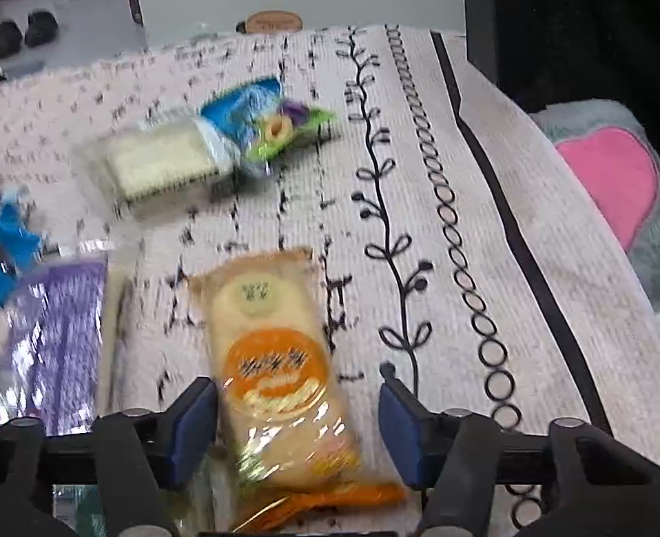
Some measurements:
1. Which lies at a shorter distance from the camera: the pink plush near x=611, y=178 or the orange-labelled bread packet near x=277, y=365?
orange-labelled bread packet
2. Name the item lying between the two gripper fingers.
A wrapped snack packet
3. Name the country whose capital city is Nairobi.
Kenya
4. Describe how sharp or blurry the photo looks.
The photo is rather soft, with blur on the packets and their printed text.
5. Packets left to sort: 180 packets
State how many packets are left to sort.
There are 180 packets left to sort.
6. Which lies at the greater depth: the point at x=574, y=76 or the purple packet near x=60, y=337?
point at x=574, y=76
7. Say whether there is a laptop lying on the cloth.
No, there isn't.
